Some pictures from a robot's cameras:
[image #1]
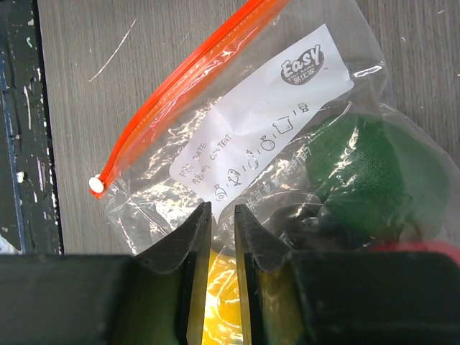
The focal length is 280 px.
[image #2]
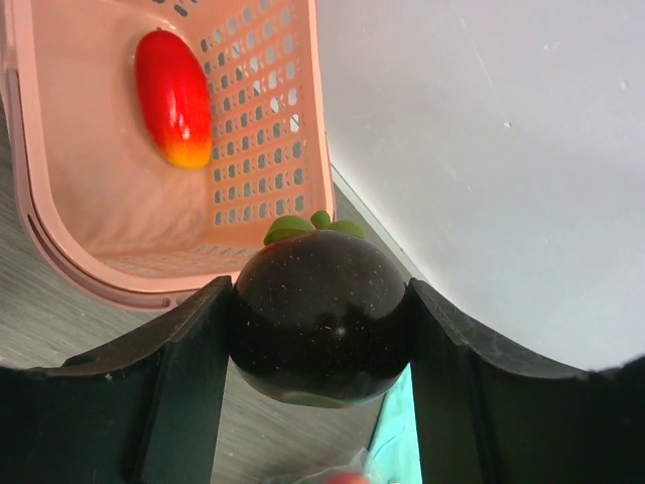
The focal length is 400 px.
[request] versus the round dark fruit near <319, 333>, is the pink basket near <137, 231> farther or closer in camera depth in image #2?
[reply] farther
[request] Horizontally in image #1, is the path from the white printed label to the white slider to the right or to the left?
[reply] left
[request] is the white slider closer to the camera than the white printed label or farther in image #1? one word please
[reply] farther
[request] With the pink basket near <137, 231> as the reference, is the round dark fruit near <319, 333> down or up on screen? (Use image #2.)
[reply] down
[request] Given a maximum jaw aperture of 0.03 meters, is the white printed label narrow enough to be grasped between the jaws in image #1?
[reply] no
